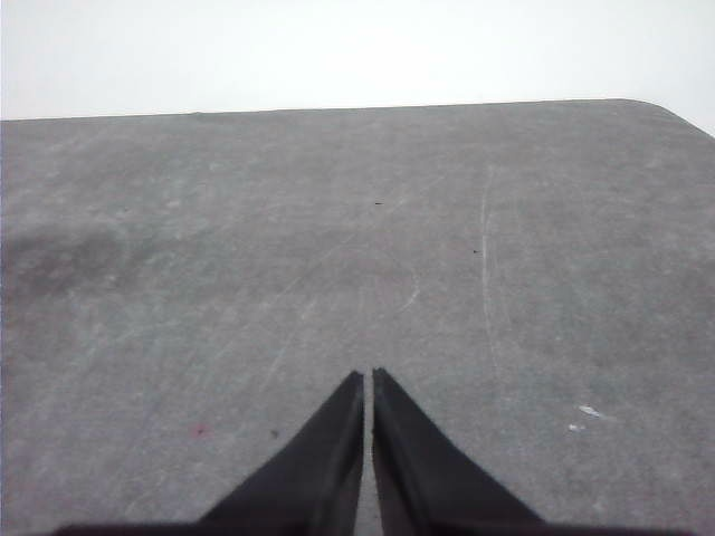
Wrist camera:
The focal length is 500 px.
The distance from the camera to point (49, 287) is 36.0 cm.
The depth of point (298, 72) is 68.0 cm.
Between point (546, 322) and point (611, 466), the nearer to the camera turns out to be point (611, 466).
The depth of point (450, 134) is 60.5 cm.
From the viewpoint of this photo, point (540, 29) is 65.6 cm away.
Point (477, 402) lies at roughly 26.1 cm from the camera.
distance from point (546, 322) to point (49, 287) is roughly 34.0 cm
